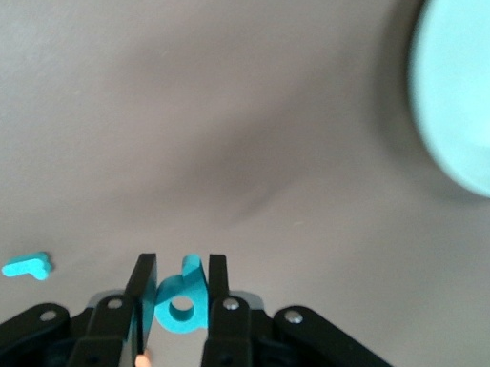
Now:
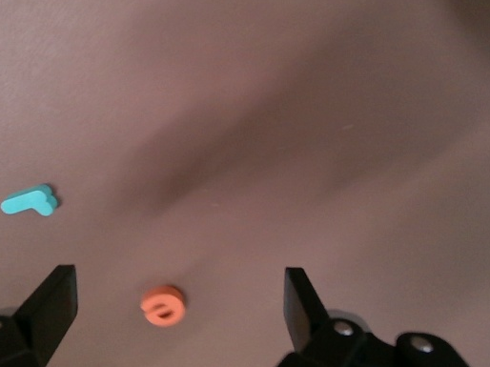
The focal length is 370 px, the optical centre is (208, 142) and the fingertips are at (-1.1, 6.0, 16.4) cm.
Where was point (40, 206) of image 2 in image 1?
[36, 271]
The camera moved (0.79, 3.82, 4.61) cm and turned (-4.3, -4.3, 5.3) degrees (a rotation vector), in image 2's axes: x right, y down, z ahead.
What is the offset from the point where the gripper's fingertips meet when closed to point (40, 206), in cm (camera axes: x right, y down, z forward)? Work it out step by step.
Match in image 1: (36, 271)
Lens distortion: small
With the camera's turn undone = (36, 271) rotated by (4.3, 4.3, -5.3) degrees = (83, 250)
Disparity in y = 250 - 206 = 44 px
Pixels from centre = 250 - 142 = 108 px
Depth = (focal length * move down - pixels from centre * move ahead) / disparity = (370 * 3.82 - 108 * 4.61) / 44 = (1413.4 - 497.88) / 44 = 915.52 / 44 = 20.8 cm
Right of the camera = (x - centre x) * depth / focal length = (40 - 208) * 20.8 / 370 = -9.4 cm
Down from the camera = (y - centre y) * depth / focal length = (206 - 142) * 20.8 / 370 = 3.6 cm
Offset = (right, down, depth) - fingertips = (-9.4, 3.6, 20.8) - (-1.1, 6.0, 16.4) = (-8.3, -2.4, 4.4) cm
If I closed now, would that point be between the fingertips? no
